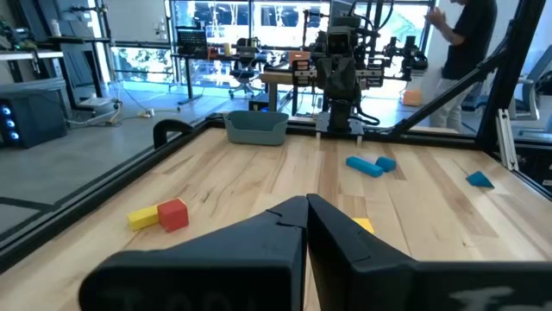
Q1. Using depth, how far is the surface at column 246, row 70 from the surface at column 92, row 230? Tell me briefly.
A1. I'd say 4.18 metres.

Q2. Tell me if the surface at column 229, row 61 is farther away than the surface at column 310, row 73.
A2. Yes.

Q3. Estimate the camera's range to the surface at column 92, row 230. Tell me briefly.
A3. Around 0.37 metres.

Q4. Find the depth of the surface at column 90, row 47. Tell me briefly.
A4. Depth: 3.79 metres.

